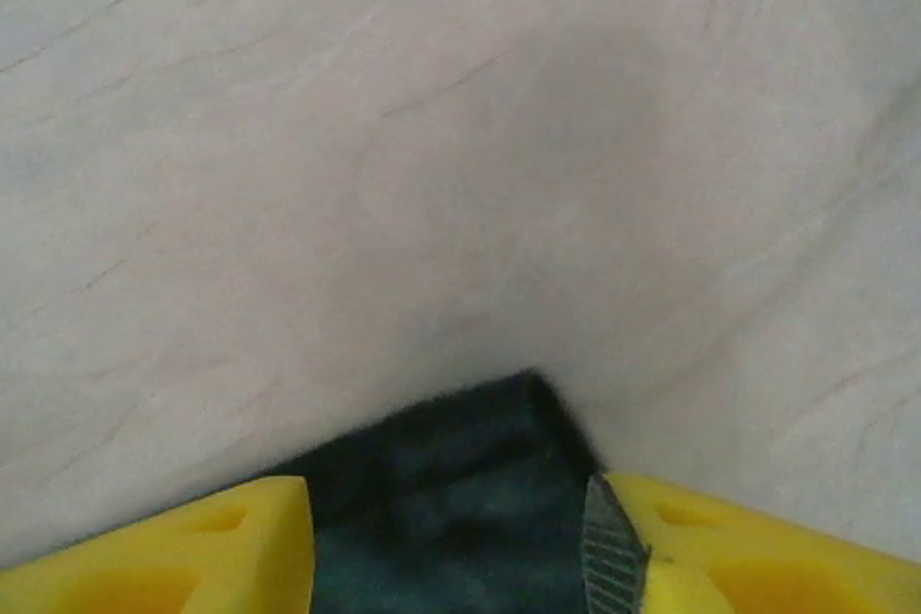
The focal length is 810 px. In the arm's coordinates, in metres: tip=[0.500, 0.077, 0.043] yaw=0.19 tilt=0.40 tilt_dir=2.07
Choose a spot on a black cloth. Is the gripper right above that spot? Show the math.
Black cloth: at (448, 507)
Going straight down, the gripper lands at: (464, 456)
Error right in the image ~ -0.001 m
Error up in the image ~ -0.007 m
Image right, in the arm's axes = (cos(yaw), sin(yaw)) = (cos(0.19), sin(0.19)) = (0.982, 0.189)
Image up, in the arm's axes = (-sin(yaw), cos(yaw)) = (-0.189, 0.982)
Move = error right * image right + error up * image up = -0.001 * (0.982, 0.189) + (-0.007) * (-0.189, 0.982) = (0.000, -0.007) m
New position = tip + move = (0.500, 0.077) + (0.000, -0.007) = (0.500, 0.070) m
Length of the move = sqrt(0.000**2 + (-0.007)**2) = 0.007 m
Lined up (within 0.02 m)? 0.007 < 0.02, so yes
